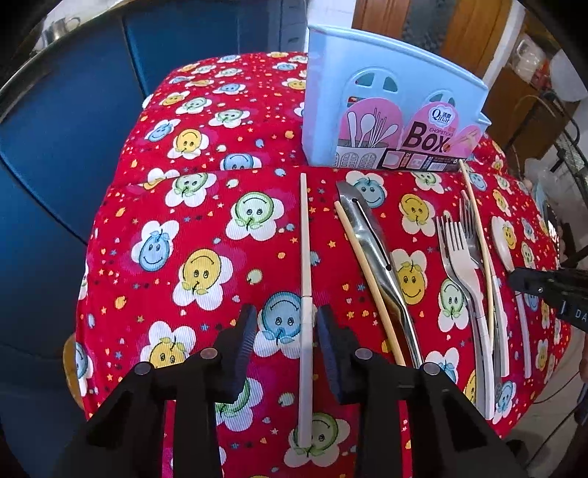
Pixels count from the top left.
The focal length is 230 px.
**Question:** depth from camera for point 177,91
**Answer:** Roughly 22.1 cm from the viewpoint.

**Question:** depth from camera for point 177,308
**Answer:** Roughly 12.2 cm from the viewpoint.

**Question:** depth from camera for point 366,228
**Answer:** Roughly 14.5 cm from the viewpoint.

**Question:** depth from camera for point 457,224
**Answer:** Roughly 15.3 cm from the viewpoint.

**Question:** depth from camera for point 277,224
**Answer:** Roughly 14.7 cm from the viewpoint.

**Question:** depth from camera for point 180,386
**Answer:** Roughly 5.7 cm from the viewpoint.

